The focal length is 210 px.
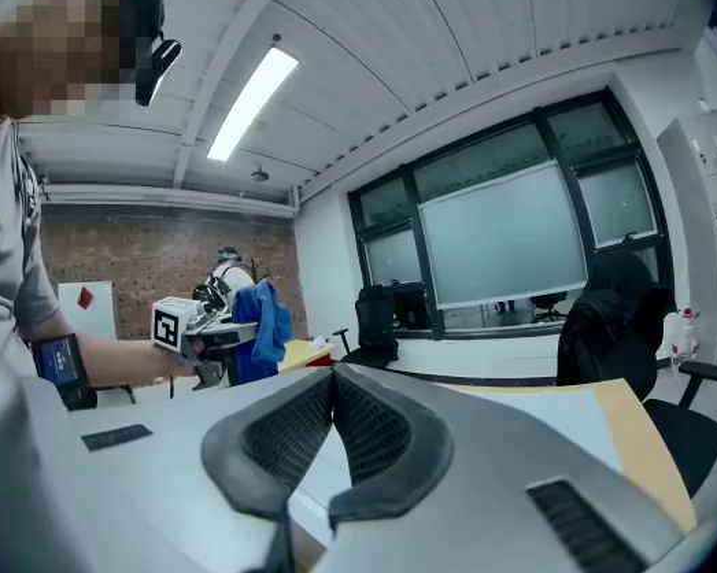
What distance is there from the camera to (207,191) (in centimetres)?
245.2

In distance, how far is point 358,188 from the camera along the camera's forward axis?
3026 millimetres

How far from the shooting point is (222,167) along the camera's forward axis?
210.3 cm

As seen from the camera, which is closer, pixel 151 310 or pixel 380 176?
pixel 151 310

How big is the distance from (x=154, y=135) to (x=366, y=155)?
2464mm

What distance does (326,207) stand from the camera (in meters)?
3.038

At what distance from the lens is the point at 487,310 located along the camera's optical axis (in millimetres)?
2281

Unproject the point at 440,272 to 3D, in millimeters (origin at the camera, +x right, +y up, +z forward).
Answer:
(1016, 165, 2519)

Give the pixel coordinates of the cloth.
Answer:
(261,315)

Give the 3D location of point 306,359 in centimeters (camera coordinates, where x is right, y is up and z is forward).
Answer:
(-37.7, -55.1, 149.1)

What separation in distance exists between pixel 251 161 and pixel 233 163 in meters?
0.242

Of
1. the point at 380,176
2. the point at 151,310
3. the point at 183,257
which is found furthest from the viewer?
the point at 380,176

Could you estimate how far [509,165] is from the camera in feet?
6.162

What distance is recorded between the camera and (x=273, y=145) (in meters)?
1.994

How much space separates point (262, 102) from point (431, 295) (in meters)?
2.557

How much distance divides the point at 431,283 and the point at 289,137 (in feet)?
7.869

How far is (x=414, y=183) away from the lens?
8.405ft

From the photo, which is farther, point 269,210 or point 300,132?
point 269,210
